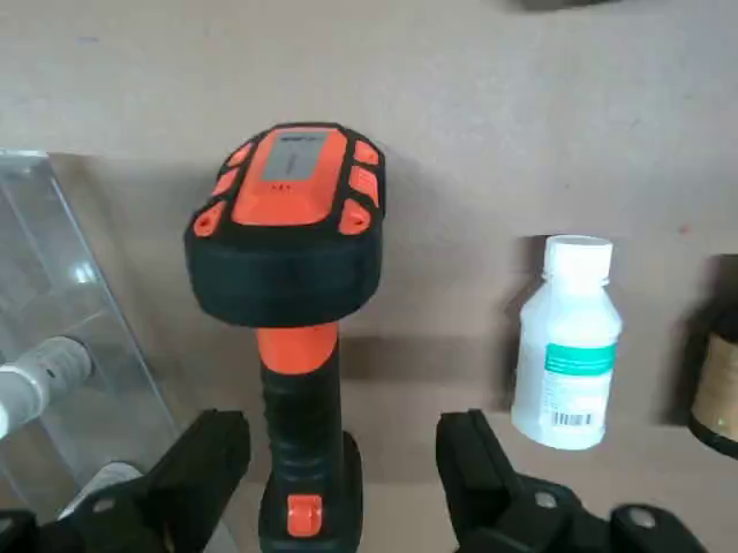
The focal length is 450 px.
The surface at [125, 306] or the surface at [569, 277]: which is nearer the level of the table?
The surface at [125, 306].

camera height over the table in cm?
Approx. 22.8 cm.

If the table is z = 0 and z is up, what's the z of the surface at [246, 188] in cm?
Approx. 6.7 cm.

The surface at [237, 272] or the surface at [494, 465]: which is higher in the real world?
The surface at [494, 465].

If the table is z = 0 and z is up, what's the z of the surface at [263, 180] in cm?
Approx. 6.4 cm.

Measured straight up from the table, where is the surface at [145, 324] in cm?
Approx. 0.0 cm.

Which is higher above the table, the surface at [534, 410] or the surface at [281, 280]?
The surface at [281, 280].

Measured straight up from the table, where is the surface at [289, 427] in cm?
Approx. 7.5 cm.

